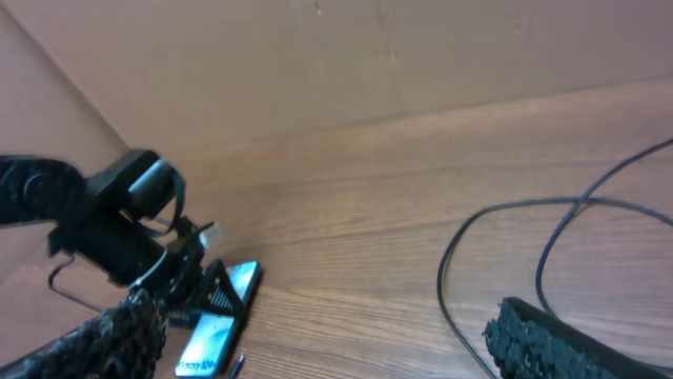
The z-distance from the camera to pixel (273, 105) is 73 cm.
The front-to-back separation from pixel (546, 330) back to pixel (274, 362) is 32 cm.
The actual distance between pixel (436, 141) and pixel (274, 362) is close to 41 cm.
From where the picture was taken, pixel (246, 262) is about 51 cm away.
